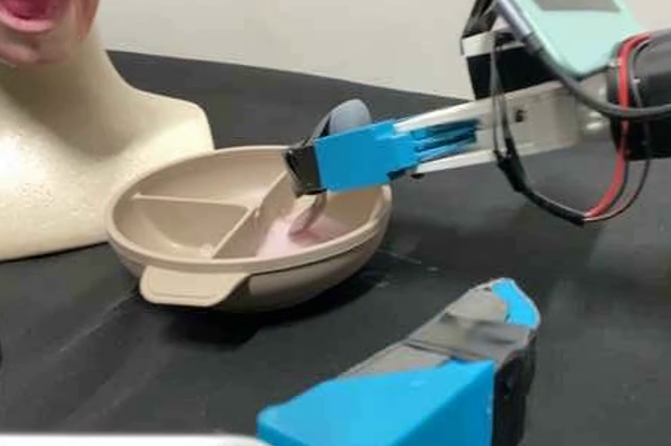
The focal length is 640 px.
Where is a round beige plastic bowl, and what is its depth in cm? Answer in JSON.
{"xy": [189, 226], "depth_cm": 42.5}
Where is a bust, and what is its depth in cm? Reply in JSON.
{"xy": [52, 130], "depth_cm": 44.5}
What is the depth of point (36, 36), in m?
0.372
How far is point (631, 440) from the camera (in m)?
0.303
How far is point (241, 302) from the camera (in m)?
0.351
